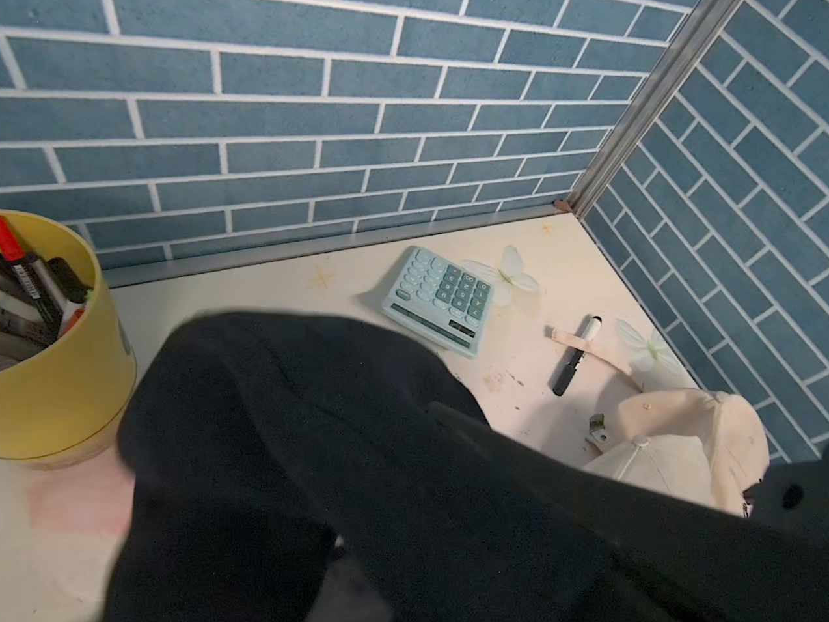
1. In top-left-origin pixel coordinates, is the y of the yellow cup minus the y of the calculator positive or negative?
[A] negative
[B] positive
[B]
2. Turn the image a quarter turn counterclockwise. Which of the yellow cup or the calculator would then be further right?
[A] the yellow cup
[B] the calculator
[A]
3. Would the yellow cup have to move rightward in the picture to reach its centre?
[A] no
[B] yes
[B]
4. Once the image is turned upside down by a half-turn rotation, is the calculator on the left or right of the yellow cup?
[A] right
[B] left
[B]
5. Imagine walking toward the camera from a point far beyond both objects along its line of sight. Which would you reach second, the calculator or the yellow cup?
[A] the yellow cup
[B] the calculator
[A]
